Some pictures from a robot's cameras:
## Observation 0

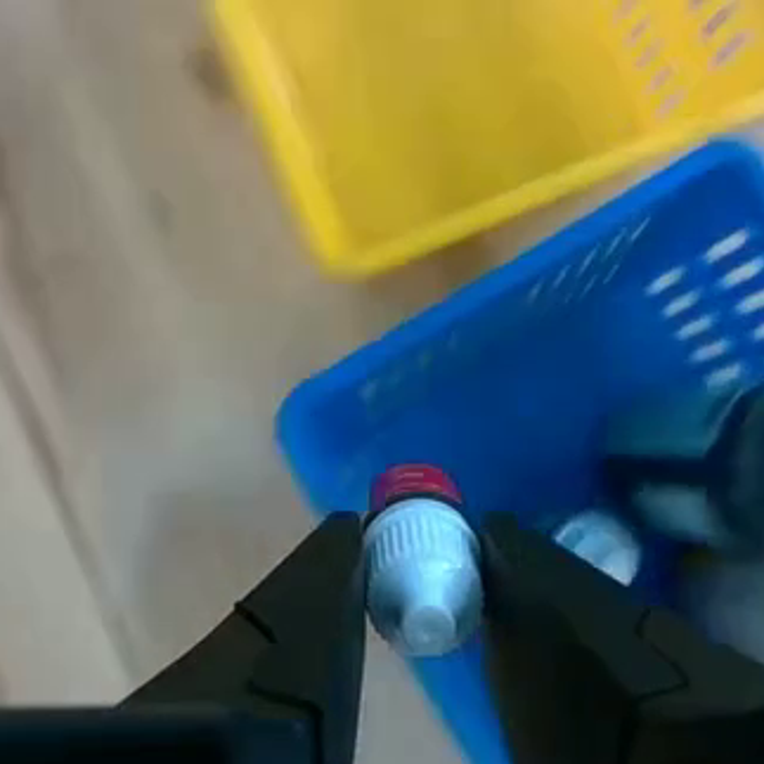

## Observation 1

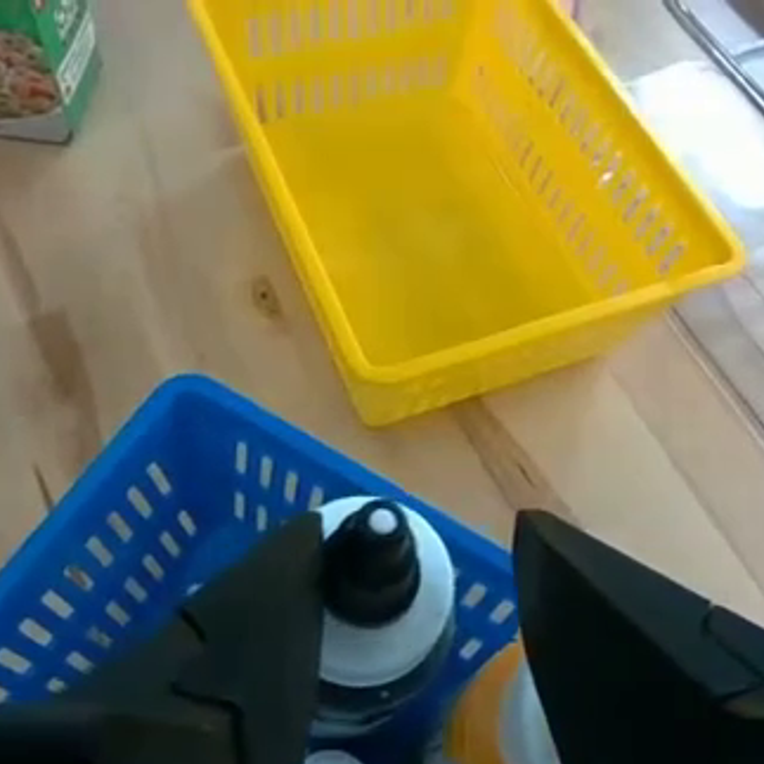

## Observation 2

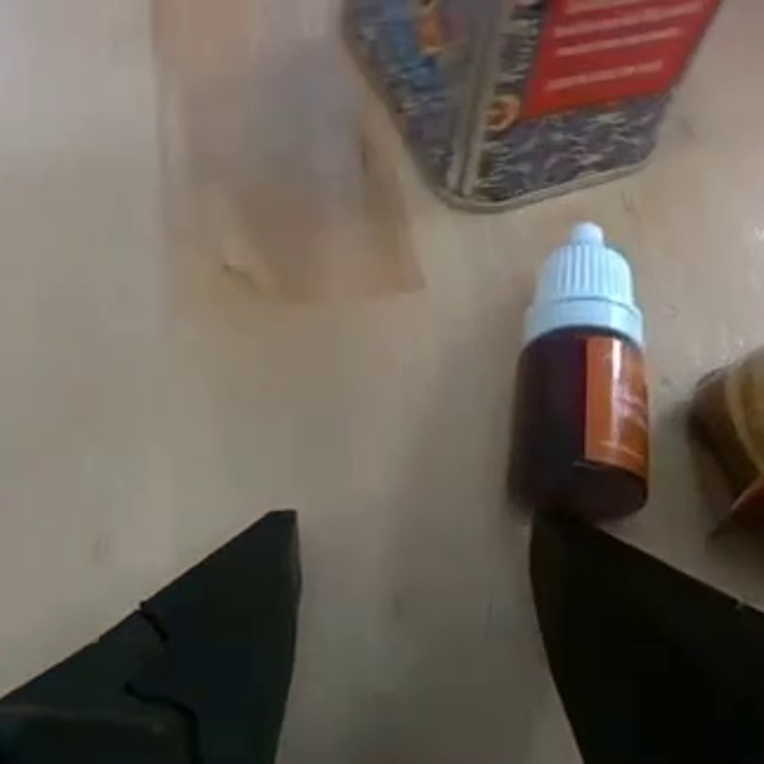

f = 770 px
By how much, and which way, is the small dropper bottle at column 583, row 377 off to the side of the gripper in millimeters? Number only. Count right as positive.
18

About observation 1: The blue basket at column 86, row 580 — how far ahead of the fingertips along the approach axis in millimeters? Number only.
52

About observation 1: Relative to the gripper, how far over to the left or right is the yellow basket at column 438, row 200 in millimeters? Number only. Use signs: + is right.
17

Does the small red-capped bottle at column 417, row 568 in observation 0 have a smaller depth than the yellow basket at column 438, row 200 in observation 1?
Yes.

